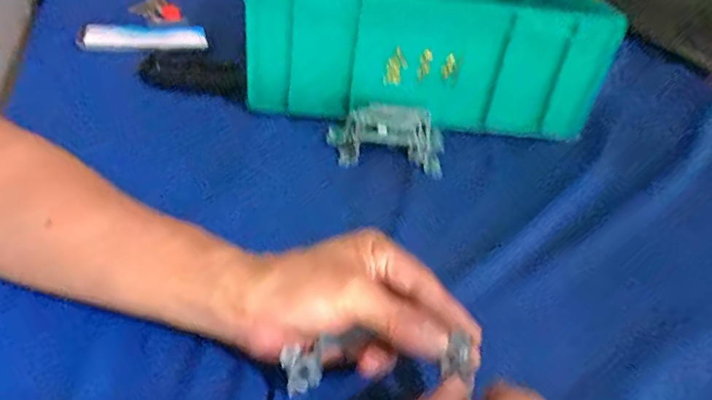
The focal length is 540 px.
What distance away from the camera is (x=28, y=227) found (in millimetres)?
341

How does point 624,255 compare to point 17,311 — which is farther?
point 624,255

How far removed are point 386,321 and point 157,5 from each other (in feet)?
2.320

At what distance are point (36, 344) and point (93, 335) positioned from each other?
0.033 meters

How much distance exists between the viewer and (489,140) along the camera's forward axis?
2.054ft

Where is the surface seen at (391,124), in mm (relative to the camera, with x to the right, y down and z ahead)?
(37, -78, 557)

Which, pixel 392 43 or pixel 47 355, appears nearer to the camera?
pixel 47 355

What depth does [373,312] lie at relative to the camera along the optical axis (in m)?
0.298

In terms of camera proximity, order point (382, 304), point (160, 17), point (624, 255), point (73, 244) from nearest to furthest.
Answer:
1. point (382, 304)
2. point (73, 244)
3. point (624, 255)
4. point (160, 17)

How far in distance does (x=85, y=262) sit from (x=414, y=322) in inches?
8.10

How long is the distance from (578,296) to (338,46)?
38.5 centimetres

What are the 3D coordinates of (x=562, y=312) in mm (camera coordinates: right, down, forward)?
(237, 130, 619)

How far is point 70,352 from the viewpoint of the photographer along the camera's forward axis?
1.082 ft

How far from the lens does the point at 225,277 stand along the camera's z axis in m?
0.312

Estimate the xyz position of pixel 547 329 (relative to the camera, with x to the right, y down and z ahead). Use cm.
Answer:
(22.7, 15.3, 63.7)

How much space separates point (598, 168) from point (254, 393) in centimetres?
50.5

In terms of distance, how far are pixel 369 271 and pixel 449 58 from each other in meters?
0.361

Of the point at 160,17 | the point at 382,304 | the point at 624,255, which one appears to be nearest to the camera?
the point at 382,304

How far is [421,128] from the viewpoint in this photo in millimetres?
586

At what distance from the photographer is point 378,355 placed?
308mm

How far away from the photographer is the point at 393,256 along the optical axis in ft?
1.065

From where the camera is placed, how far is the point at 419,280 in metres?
0.314

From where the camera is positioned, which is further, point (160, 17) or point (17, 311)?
point (160, 17)
